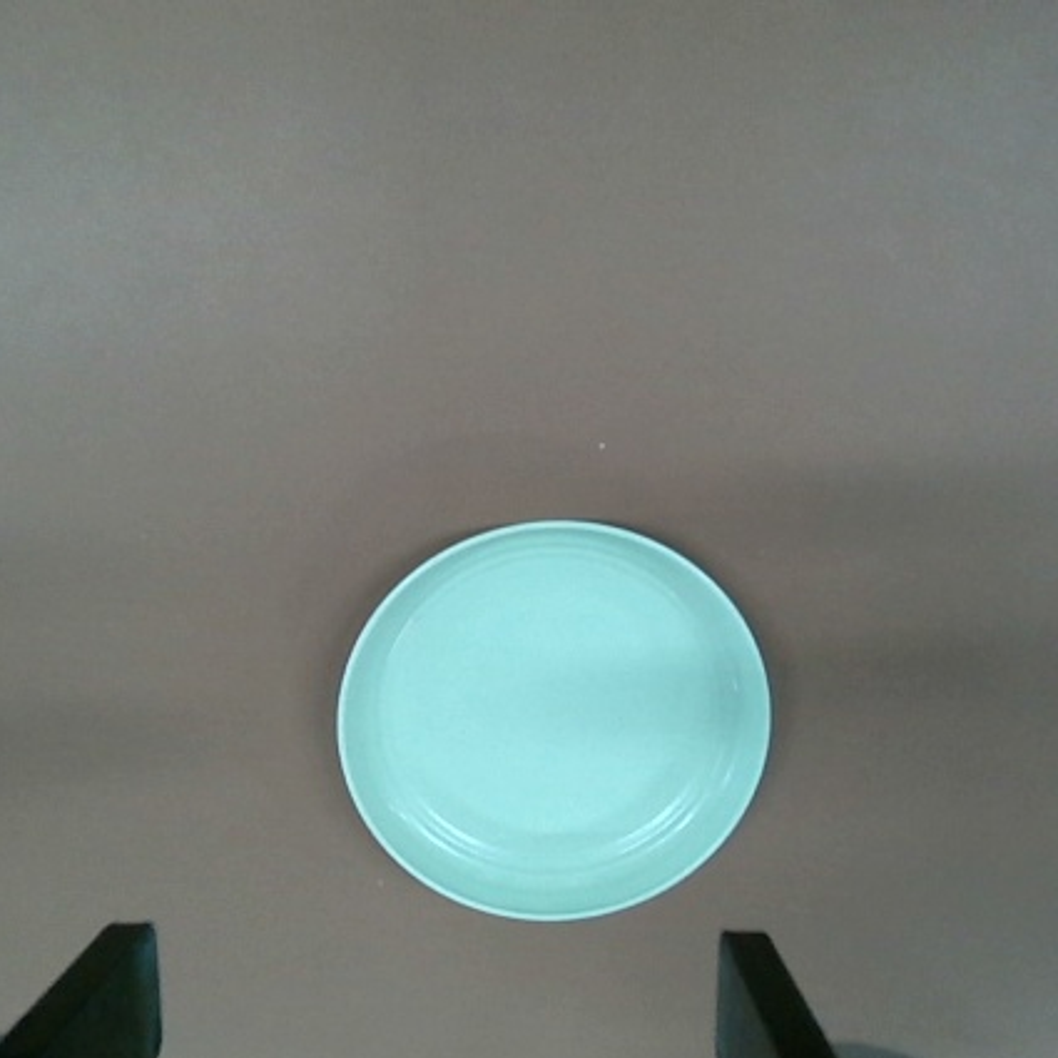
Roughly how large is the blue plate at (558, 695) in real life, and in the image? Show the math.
Actual span: about 19.8 cm
Edges: (339, 720), (770, 720)
Span in the image = 770 - 339 = 431 px
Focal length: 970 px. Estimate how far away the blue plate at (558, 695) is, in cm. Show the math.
Distance = focal length * actual span / span in the image = 970 * 19.8 / 431 = 44.6 cm
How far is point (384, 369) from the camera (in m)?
0.421
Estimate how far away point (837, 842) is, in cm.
48.6
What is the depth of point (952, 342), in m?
0.418
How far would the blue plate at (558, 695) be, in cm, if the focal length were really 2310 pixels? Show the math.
Distance = focal length * actual span / span in the image = 2310 * 19.8 / 431 = 106.1 cm
